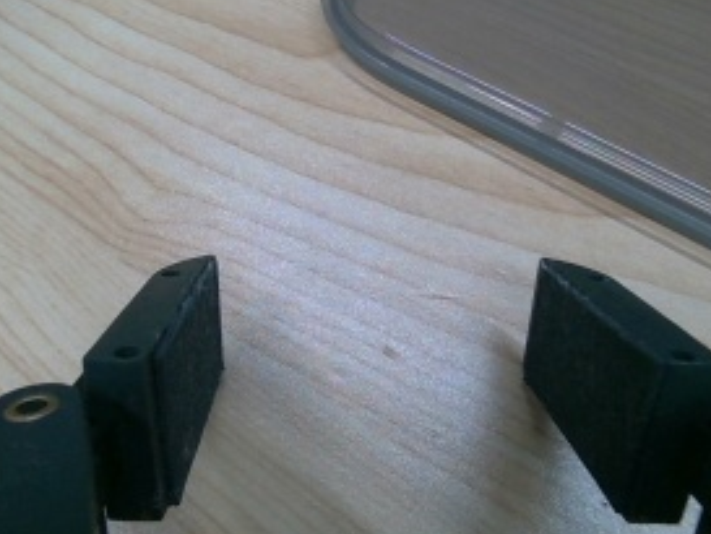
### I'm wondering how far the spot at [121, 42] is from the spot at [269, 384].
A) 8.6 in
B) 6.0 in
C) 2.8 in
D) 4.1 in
D)

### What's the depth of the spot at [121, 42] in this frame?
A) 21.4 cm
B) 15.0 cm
B)

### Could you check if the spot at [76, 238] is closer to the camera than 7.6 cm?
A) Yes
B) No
B)

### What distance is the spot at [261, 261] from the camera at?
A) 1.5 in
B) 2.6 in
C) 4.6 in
C)

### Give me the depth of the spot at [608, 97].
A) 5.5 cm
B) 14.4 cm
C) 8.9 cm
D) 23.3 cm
B)

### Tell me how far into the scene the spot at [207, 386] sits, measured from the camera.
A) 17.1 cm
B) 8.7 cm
B)

